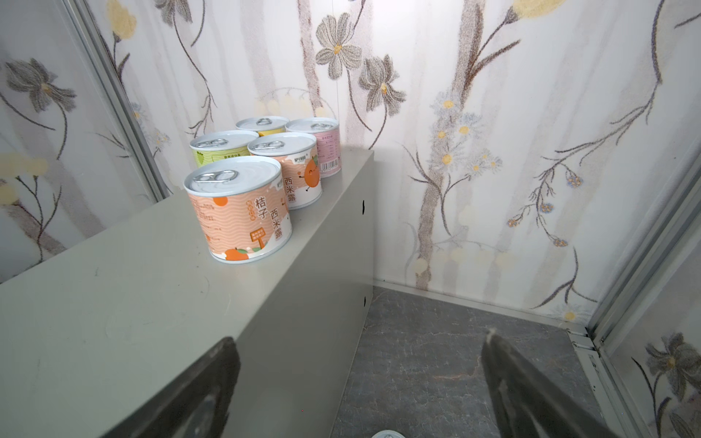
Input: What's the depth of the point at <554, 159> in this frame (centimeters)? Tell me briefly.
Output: Roughly 45.1cm from the viewpoint.
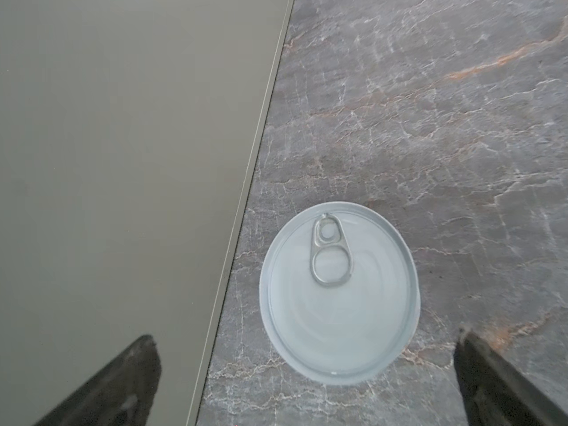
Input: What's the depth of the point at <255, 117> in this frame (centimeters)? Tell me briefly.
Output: Roughly 25.8cm from the viewpoint.
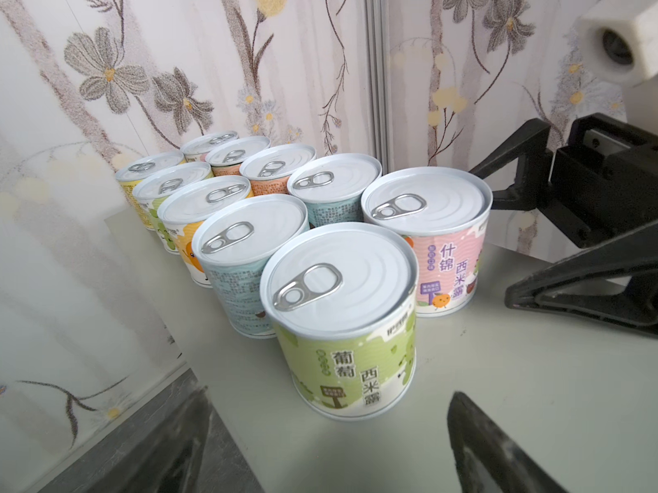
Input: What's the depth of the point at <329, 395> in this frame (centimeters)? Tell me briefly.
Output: Roughly 13.0cm from the viewpoint.
